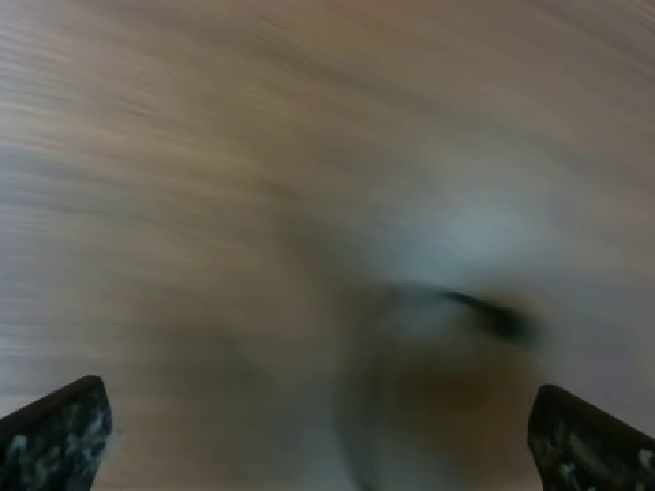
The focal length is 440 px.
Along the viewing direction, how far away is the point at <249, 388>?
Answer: 18.5 cm
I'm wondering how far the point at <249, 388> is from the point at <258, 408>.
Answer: 1.1 cm
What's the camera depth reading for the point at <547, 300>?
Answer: 25.1 cm
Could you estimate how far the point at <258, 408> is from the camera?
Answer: 18.9 cm
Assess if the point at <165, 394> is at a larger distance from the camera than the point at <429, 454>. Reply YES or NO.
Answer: NO
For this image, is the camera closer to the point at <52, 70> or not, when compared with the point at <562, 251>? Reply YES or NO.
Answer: YES
